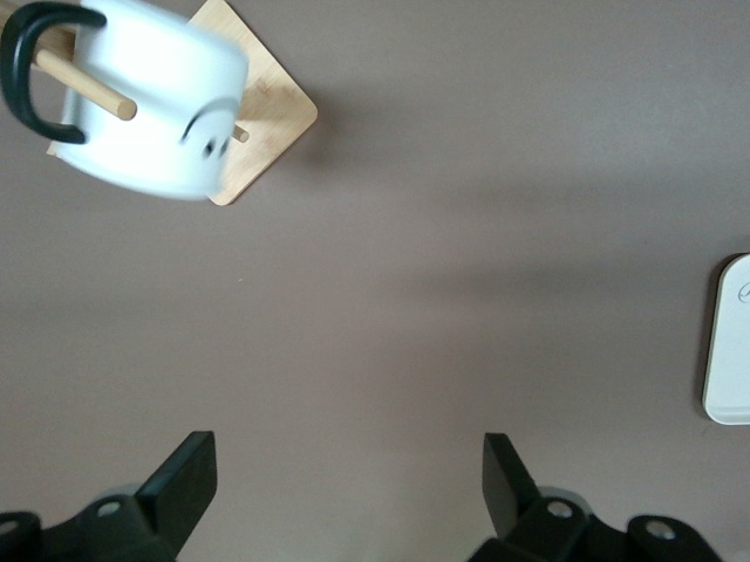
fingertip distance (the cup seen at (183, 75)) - 20.6 cm
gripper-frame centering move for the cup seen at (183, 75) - left: 9.1 cm, up: 16.5 cm
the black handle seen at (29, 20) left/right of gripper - left
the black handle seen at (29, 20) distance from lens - 19.9 cm
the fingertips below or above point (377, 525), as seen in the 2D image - above
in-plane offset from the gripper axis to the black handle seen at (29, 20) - left: 14.3 cm, up: 17.6 cm
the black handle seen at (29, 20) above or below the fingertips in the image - above
